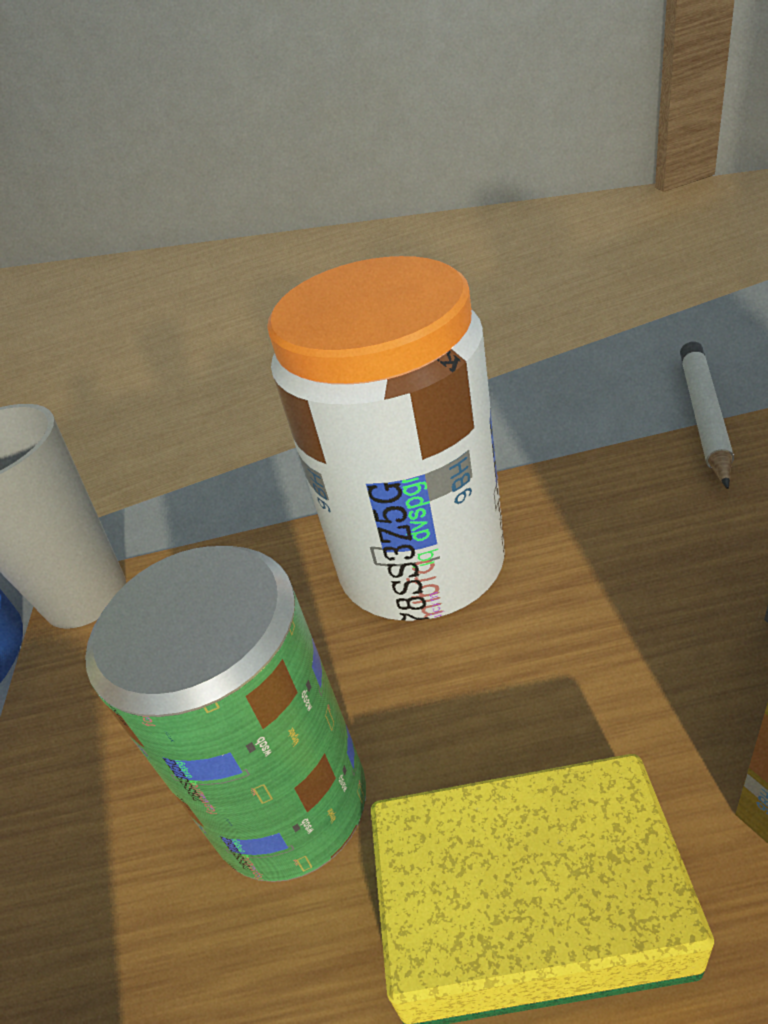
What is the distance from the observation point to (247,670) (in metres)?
0.21

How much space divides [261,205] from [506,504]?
2.95 metres

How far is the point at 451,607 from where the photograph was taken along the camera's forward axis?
35.3cm

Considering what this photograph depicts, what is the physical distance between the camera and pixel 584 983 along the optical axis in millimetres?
222

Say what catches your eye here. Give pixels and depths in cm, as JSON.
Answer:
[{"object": "cup", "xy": [51, 523], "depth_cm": 35.7}, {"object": "jar", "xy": [394, 431], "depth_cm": 28.1}]

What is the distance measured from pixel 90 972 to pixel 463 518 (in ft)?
0.74

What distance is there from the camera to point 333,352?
0.27m

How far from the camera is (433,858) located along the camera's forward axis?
24.5 cm

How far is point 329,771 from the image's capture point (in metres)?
0.26

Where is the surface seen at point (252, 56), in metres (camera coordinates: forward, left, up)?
(2.649, 0.478, 1.654)

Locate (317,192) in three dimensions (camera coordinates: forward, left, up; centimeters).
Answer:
(294.7, 26.9, 129.1)

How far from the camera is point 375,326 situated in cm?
27.4

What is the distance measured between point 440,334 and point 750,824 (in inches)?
8.24

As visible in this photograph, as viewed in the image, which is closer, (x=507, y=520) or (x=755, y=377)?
(x=507, y=520)

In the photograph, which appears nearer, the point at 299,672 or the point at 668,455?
the point at 299,672

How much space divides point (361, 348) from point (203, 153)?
306.2 cm

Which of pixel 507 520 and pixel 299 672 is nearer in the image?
pixel 299 672

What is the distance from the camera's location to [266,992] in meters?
0.25
